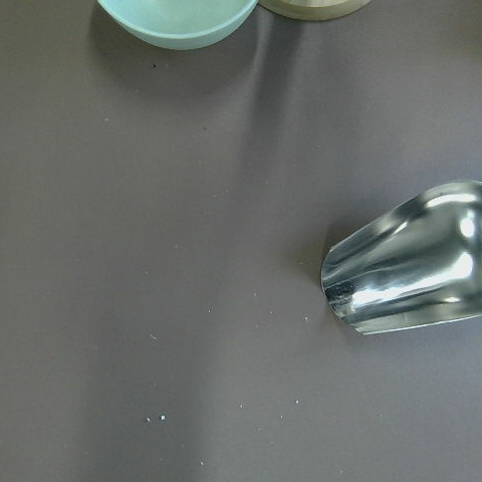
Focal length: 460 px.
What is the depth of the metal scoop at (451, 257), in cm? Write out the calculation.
True span ≈ 9.8 cm
Opposite edges: (436, 187), (465, 318)
Apparent span = √((465 - 436)² + (318 - 187)²) = 134 px
Distance from the camera = focal length × true span / apparent span = 460 × 9.8 / 134 = 33.6 cm
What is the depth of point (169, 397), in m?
0.351
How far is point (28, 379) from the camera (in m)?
0.349
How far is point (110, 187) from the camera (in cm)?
36.4
